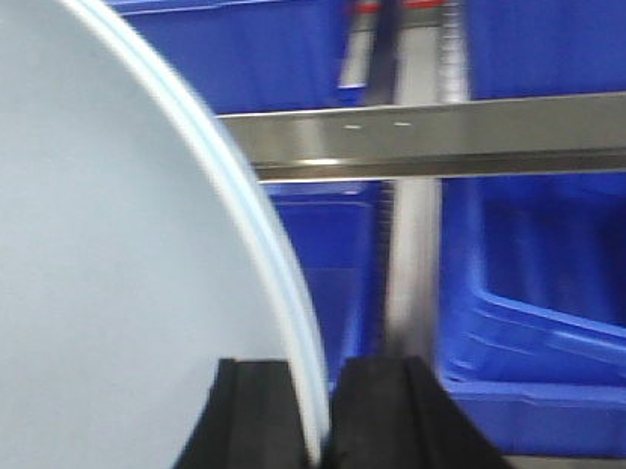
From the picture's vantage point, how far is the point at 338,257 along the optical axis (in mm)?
1421

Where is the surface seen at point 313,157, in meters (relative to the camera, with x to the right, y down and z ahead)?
(0.000, -0.092, 0.887)

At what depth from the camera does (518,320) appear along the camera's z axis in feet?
3.083

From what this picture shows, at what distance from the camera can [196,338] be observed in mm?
134

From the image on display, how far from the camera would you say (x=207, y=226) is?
0.416 feet

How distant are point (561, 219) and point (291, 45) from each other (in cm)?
76.1

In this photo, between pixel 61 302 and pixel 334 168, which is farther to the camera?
pixel 334 168

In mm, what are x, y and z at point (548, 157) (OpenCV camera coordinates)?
(265, -87, 835)

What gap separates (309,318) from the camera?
106 mm

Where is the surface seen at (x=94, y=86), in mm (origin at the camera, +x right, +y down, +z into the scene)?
(-37, -25, 125)

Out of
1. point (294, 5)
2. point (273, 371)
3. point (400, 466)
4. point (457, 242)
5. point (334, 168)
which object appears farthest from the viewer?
point (457, 242)

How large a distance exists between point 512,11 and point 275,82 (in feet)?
0.887

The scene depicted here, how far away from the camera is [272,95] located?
2.827ft

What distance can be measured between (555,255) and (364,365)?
4.137ft

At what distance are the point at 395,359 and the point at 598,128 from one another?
756mm

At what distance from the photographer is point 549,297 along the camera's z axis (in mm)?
1219

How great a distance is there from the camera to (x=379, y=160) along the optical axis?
0.874 metres

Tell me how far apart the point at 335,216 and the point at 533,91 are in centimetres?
62.7

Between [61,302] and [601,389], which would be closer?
[61,302]

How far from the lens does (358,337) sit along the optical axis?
1125 mm

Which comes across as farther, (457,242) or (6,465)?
(457,242)

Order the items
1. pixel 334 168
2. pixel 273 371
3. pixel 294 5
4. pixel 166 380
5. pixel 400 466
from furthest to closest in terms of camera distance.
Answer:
pixel 334 168 → pixel 294 5 → pixel 166 380 → pixel 273 371 → pixel 400 466

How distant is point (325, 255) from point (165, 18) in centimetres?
70.1
